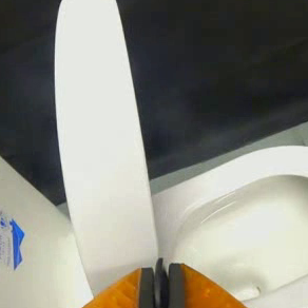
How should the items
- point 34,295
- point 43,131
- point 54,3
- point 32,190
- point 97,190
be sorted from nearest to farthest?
point 97,190 < point 34,295 < point 32,190 < point 54,3 < point 43,131

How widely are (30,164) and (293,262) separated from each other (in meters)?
0.910

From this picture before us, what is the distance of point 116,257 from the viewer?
0.142 metres

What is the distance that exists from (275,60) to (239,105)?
211 mm

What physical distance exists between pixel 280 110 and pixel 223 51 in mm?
363

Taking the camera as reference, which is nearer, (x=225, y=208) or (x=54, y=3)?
(x=225, y=208)

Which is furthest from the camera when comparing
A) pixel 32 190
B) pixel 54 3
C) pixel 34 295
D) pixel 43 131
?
pixel 43 131

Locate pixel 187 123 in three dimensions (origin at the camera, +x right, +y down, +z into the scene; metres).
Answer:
(0.109, -0.112, 1.124)

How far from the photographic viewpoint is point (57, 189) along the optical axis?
126.4 cm

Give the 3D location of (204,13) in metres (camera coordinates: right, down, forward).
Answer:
(0.130, -0.418, 0.822)

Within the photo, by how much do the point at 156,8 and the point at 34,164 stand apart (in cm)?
71.7

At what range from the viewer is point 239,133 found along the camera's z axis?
3.941ft

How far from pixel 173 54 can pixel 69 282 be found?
70.9 centimetres

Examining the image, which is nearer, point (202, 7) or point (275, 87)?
point (202, 7)

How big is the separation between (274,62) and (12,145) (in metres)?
0.890

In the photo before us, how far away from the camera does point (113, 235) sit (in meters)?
0.140

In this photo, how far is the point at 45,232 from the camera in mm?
507

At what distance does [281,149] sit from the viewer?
0.567 metres

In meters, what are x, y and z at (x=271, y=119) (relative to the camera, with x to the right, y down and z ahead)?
(0.417, -0.136, 1.169)

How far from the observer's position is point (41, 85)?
90.5cm

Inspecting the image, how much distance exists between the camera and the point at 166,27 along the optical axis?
840 millimetres

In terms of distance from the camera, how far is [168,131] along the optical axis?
1133 mm

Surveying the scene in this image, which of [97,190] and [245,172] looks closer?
[97,190]
